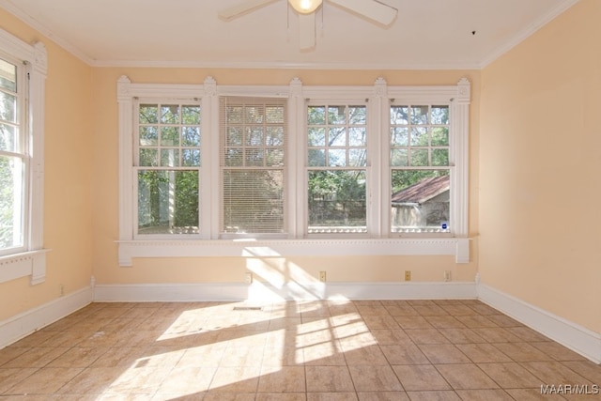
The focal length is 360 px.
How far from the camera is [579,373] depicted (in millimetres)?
2564

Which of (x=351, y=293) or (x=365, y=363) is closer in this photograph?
(x=365, y=363)

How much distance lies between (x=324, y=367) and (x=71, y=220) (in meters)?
3.14

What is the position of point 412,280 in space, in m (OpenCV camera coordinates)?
(1.37, 0.98, 4.37)

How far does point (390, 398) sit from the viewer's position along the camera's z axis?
226 centimetres

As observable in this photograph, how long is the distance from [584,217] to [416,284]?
1943 millimetres

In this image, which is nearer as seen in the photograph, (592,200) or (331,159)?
(592,200)

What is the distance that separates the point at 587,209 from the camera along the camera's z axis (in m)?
2.83

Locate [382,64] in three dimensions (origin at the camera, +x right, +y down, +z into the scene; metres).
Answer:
(1.00, -1.66, 4.34)

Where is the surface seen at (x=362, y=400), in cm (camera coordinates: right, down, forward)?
(39, 125, 223)

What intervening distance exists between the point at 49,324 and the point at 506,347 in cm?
425

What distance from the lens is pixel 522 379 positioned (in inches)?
98.0

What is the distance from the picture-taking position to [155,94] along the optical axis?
4.29 m

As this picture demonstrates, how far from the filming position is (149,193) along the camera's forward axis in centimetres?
433

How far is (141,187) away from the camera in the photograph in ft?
14.2

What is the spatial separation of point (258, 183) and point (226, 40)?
162 cm

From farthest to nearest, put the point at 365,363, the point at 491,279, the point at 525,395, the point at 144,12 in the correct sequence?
1. the point at 491,279
2. the point at 144,12
3. the point at 365,363
4. the point at 525,395

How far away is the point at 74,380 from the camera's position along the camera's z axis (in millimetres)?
2484

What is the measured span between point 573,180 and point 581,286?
0.87 metres

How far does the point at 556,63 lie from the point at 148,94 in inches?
167

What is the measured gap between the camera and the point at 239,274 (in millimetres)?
4309

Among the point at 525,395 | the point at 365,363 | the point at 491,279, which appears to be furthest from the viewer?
the point at 491,279

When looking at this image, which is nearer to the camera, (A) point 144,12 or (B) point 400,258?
(A) point 144,12
